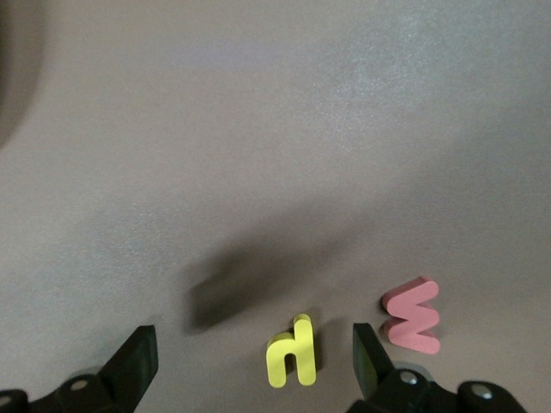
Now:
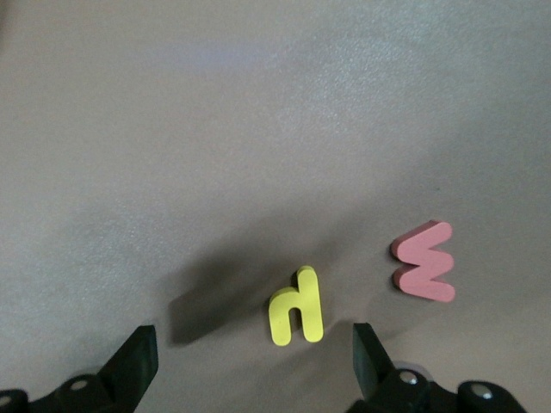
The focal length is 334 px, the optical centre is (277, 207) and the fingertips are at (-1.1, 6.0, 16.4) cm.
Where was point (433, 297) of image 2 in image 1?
[419, 349]
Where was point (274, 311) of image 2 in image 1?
[271, 356]
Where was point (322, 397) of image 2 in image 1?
out of view
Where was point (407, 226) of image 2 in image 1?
[398, 281]
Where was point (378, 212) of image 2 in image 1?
[371, 266]
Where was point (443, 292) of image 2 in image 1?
[429, 344]
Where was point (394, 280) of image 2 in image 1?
[383, 332]
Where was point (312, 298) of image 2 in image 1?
[306, 346]
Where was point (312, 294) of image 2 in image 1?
[306, 342]
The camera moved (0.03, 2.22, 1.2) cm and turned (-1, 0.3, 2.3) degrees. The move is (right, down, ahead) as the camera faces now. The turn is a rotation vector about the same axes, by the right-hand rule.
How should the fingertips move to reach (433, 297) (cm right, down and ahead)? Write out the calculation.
Same point in image 1: (419, 349)
Lens distortion: small
With the camera's turn undone = (419, 349) rotated by (1, -0.3, -2.3) degrees = (421, 336)
Disparity in y = 336 - 297 = 39 px
Pixels from centre = 336 - 207 = 129 px
Depth = (focal length × move down - pixels from centre × move ahead) / disparity = (334 × 2.22 - 129 × 1.2) / 39 = (741.48 - 154.8) / 39 = 586.68 / 39 = 15.0 cm
Right of the camera = (x - centre x) × depth / focal length = (433 - 277) × 15.0 / 334 = 7.0 cm
Down from the camera = (y - centre y) × depth / focal length = (297 - 207) × 15.0 / 334 = 4.0 cm
Offset = (right, down, depth) - fingertips = (7.0, 4.0, 15.0) - (-1.1, 6.0, 16.4) = (8.1, -2.0, -1.4) cm
Between the fingers? no
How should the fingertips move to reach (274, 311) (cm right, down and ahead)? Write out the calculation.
Same point in image 1: (271, 356)
Lens distortion: small
With the camera's turn undone = (271, 356) rotated by (1, -0.3, -2.3) degrees = (275, 349)
Disparity in y = 349 - 311 = 38 px
Pixels from centre = 349 - 207 = 142 px
Depth = (focal length × move down - pixels from centre × move ahead) / disparity = (334 × 2.22 - 142 × 1.2) / 38 = (741.48 - 170.4) / 38 = 571.08 / 38 = 15.0 cm
Right of the camera = (x - centre x) × depth / focal length = (274 - 277) × 15.0 / 334 = -0.1 cm
Down from the camera = (y - centre y) × depth / focal length = (311 - 207) × 15.0 / 334 = 4.7 cm
Offset = (right, down, depth) - fingertips = (-0.1, 4.7, 15.0) - (-1.1, 6.0, 16.4) = (1.0, -1.3, -1.4) cm
Between the fingers? maybe
